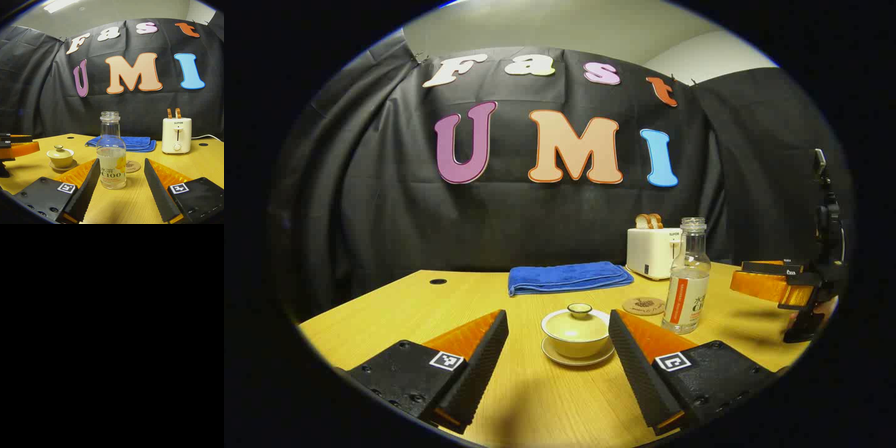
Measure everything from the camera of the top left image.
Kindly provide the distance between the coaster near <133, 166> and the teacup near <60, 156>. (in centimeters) approx. 22.2cm
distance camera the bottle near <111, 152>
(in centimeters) approx. 16.8cm
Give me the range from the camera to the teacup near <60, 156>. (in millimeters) approx. 256mm
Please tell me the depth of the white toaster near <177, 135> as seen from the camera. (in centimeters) approx. 32.9cm
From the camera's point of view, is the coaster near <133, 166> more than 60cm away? no
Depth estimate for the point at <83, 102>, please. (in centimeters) approx. 81.2cm
